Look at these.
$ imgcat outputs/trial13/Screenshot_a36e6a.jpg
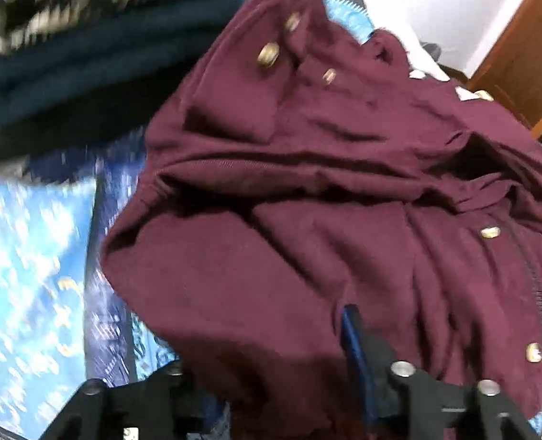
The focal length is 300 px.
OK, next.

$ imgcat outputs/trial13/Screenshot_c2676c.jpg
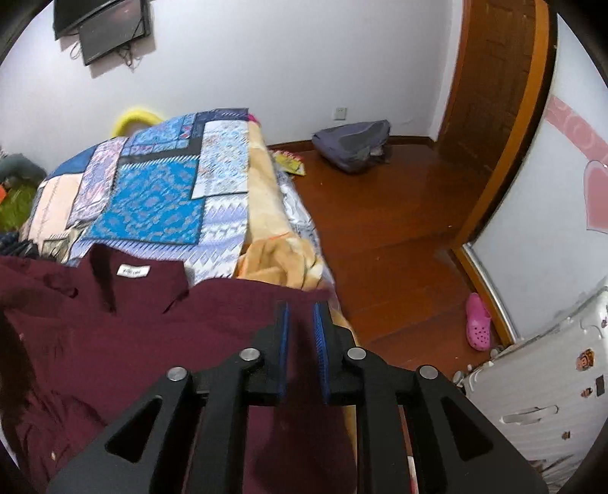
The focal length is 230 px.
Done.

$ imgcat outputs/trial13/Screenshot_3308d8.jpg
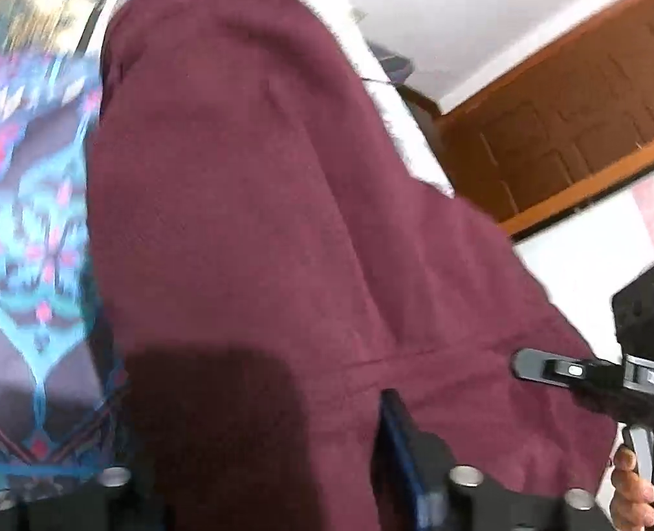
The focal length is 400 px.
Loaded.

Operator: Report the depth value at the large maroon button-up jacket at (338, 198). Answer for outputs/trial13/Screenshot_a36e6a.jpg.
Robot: 6.7 inches
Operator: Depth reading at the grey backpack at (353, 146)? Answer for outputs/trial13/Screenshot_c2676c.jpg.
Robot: 46.1 inches
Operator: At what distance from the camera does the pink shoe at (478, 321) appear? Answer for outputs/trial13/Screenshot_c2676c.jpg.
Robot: 27.2 inches
